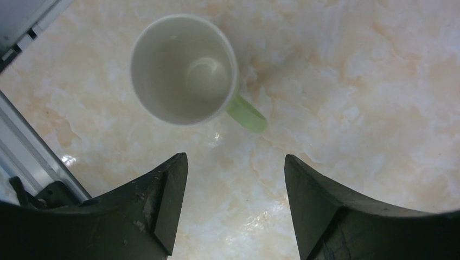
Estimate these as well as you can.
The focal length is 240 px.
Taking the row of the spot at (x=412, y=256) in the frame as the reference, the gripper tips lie above it.
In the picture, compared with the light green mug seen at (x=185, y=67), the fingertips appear lower.
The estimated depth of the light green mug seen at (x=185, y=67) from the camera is 26 centimetres.
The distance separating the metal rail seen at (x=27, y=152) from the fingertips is 31 centimetres.
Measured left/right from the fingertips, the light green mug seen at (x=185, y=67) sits 6 centimetres to the left.
